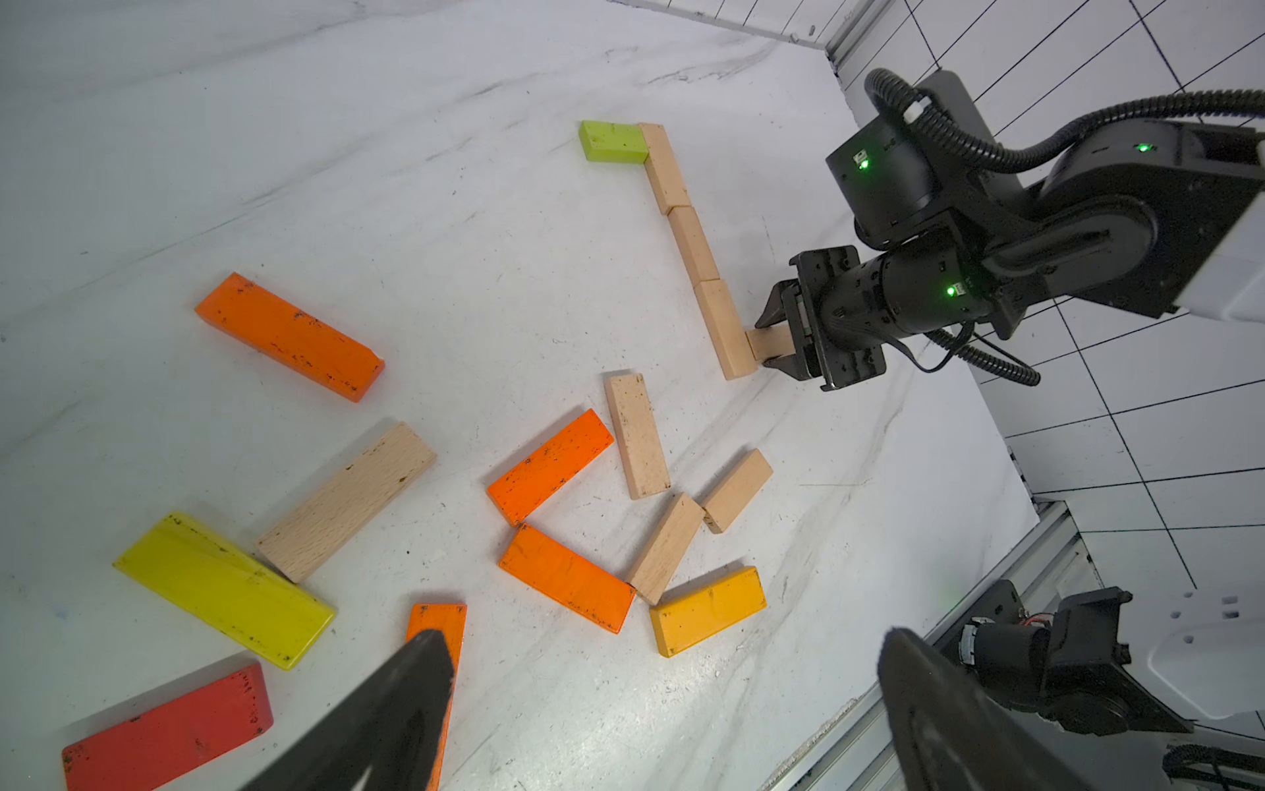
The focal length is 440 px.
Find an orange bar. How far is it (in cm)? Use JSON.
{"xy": [524, 487], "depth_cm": 29.0}
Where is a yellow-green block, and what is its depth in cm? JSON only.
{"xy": [182, 561], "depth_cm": 21.2}
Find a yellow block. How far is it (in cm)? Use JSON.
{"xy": [713, 608], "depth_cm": 32.3}
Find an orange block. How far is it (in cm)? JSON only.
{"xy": [244, 308], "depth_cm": 25.1}
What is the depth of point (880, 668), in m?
0.093
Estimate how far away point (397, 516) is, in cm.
26.8
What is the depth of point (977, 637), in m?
0.424
